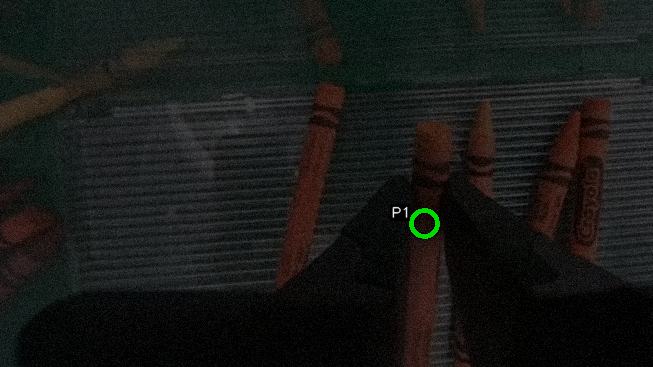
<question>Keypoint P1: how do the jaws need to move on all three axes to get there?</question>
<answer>Left: 0.3 centimeters, down: 0.0 centimeters and back: 1.0 centimeters.</answer>
